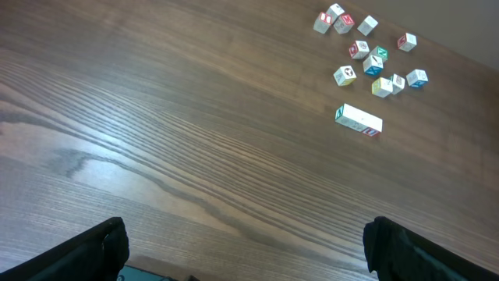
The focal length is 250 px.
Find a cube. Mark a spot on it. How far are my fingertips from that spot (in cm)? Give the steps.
Where the fingertips would meet: pixel (248, 230), depth: about 9.5 cm
Cube: pixel (351, 117), depth: about 49.4 cm
Forward = object depth - fingertip depth = 49.4 - 9.5 = 39.9 cm
Right of the fingertips: about 19.7 cm
Down from the fingertips: about -8.0 cm
Distance = sqrt(forward^2 + right^2 + down^2) = sqrt(39.9^2 + 19.7^2 + (-8.0)^2) = 45.2 cm
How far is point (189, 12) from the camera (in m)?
0.526
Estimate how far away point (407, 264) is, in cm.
7.6
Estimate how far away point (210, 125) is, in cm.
44.6
